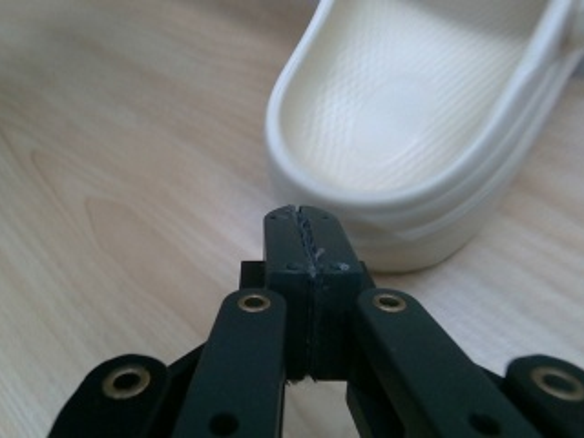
Operator: From the viewpoint of this shot, is the spot at (207, 22) under 100 millimeters away? Reply YES or NO.
Robot: NO
Operator: What's the depth of the spot at (24, 35) in this frame in mm? No need to be exact.
Robot: 279
Operator: Please report the distance between the lens and the spot at (172, 154). In mm, please. No need to be exact.
Robot: 202
Operator: Which of the spot at (249, 345) or the spot at (210, 46) is the shorter distance from the camera?
Robot: spot at (249, 345)
Operator: What depth would a depth sensor at the camera report for the spot at (276, 55) in mm? No need to be exact.
Robot: 222
Operator: Along the viewing direction, how far away is the spot at (338, 404) in mm? No need to be exact.
Robot: 137
Operator: Say how far the spot at (210, 46) is from the spot at (207, 22). In mm, please. No need to be exact.
Robot: 24
